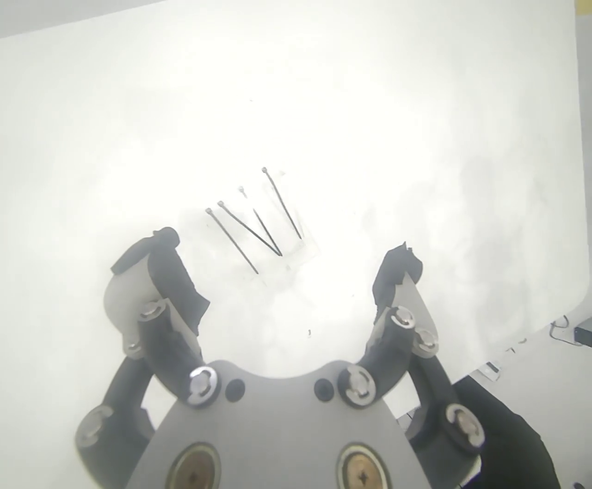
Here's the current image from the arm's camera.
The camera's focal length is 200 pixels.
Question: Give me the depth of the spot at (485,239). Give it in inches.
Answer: 12.5 inches

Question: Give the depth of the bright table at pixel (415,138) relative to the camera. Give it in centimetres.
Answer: 27.1 centimetres

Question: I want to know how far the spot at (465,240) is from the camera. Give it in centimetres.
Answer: 31.0 centimetres

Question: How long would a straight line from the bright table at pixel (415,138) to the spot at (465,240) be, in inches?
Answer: 6.7 inches

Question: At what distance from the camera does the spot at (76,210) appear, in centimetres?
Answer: 20.7 centimetres

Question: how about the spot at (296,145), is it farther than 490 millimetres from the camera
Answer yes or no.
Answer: No

